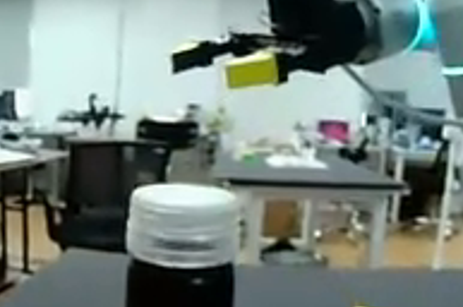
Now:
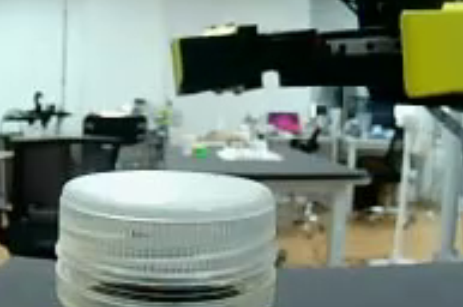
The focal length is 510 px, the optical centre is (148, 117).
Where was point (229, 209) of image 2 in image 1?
[218, 205]
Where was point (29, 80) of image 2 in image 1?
[85, 82]
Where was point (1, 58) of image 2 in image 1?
[57, 59]
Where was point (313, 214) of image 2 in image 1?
[358, 223]
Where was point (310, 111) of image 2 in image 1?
[360, 120]
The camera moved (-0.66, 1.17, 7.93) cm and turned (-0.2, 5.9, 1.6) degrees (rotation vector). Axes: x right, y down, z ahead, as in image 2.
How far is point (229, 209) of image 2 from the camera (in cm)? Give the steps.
Same point in image 1: (218, 205)
Lens distortion: small
With the camera's turn undone = (218, 205) rotated by (0.2, -5.9, -1.6) degrees = (167, 201)
Parallax in x = 167 - 229 = -62 px
Pixels from centre = 167 - 148 = 19 px
Depth = (focal length * move right - pixels from centre * move ahead) / parallax = (510 * (-0.66) - 19 * 7.93) / (-62) = (-336.6 - 150.67) / (-62) = -487.27 / (-62) = 7.9 cm
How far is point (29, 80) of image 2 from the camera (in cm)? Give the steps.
Same point in image 1: (85, 82)
Lens distortion: small
With the camera's turn undone = (85, 82) rotated by (0.2, -5.9, -1.6) degrees = (30, 82)
Parallax in y = 82 - 80 = 2 px, too small to triangulate
Estimated depth ~ 410.0 cm
